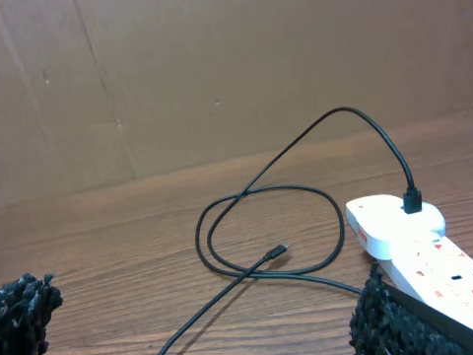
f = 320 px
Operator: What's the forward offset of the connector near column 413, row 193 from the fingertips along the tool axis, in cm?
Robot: 17.9 cm
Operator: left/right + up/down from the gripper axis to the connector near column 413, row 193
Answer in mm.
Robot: right: 182 mm / down: 60 mm
